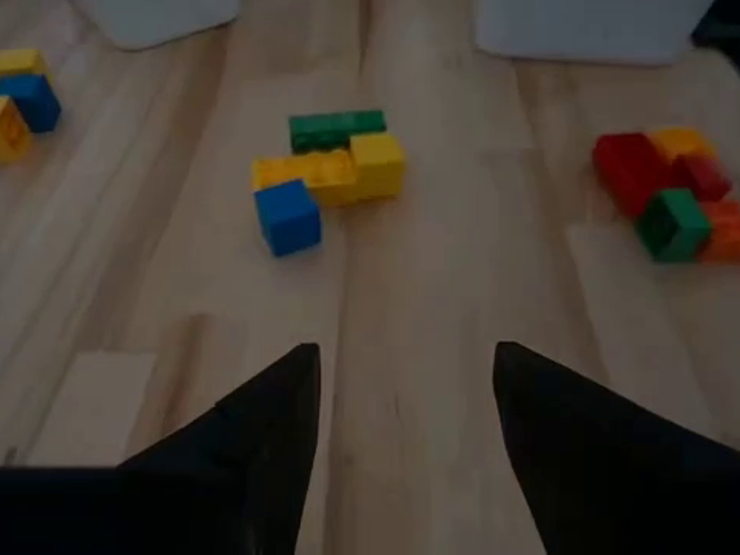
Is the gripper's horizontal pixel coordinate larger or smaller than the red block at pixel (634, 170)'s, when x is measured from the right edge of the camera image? larger
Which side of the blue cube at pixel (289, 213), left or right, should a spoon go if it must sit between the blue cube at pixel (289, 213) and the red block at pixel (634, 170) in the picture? right
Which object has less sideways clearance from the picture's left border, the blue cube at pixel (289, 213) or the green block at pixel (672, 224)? the blue cube
